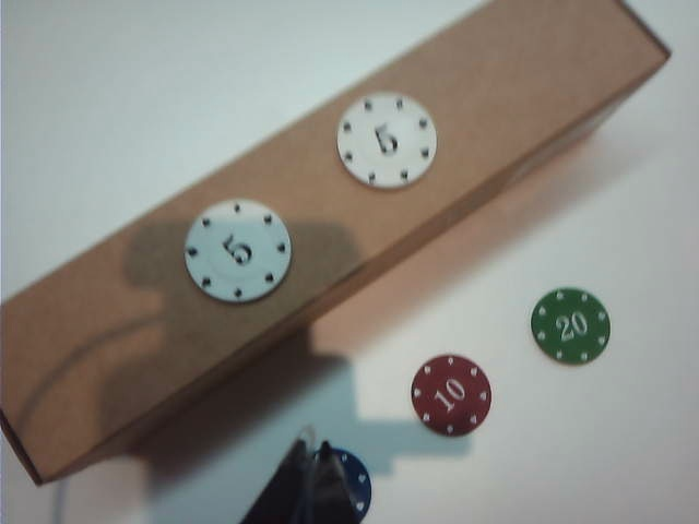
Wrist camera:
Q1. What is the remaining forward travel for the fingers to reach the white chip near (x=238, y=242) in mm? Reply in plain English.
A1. Around 98 millimetres to go.

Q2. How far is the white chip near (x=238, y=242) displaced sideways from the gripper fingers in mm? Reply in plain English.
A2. My estimate is 36 millimetres left.

